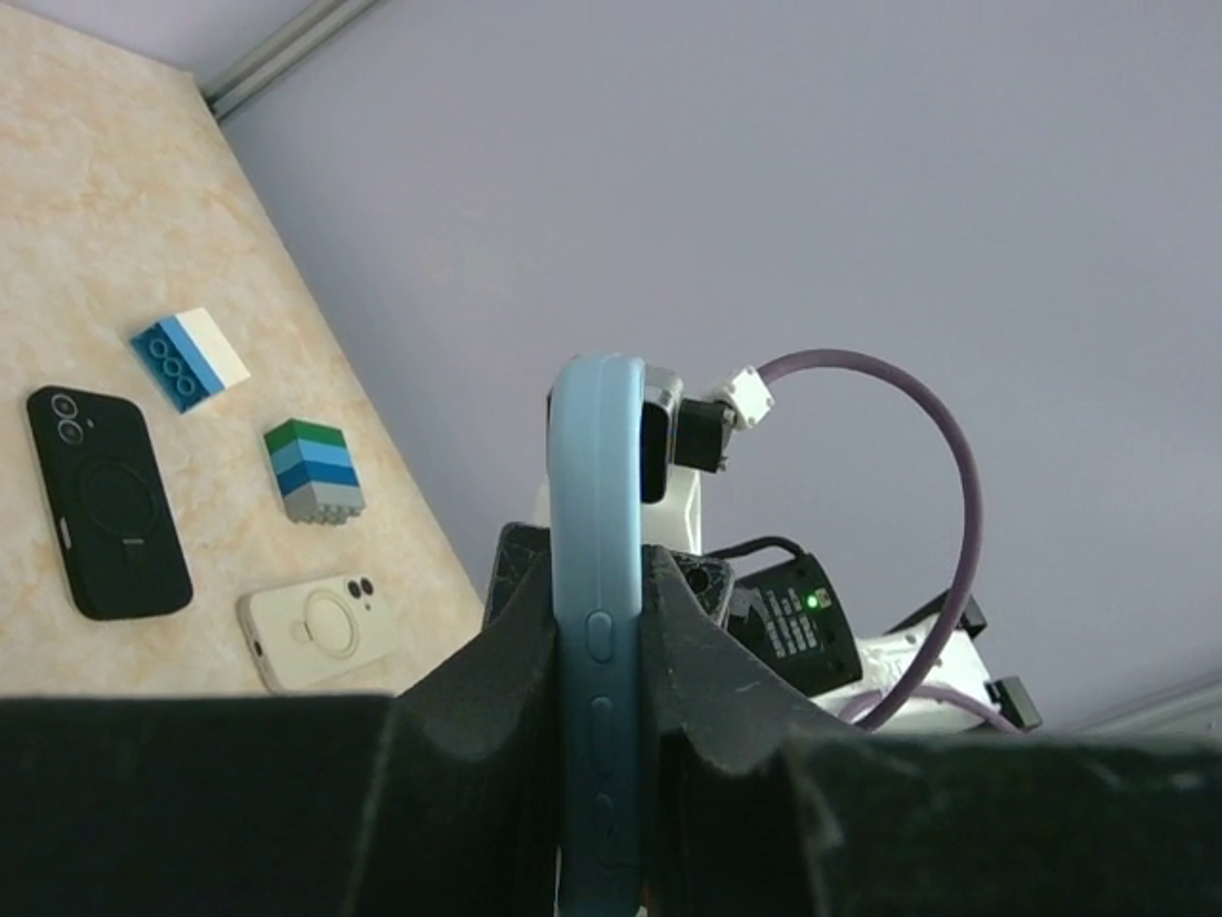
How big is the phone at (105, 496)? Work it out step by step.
True size ≈ 15.1 cm
Endpoints: (75, 390), (139, 618)
Size in the image = sqrt((139 - 75)^2 + (618 - 390)^2) = 237 px
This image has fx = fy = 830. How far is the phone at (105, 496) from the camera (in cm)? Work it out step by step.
Distance = focal length * true size / size in the image = 830 * 15.1 / 237 = 52.9 cm
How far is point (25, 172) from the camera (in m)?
0.580
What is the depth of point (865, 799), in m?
0.035
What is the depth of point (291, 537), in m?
0.655
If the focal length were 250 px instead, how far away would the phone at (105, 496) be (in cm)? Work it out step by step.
Distance = focal length * true size / size in the image = 250 * 15.1 / 237 = 15.9 cm
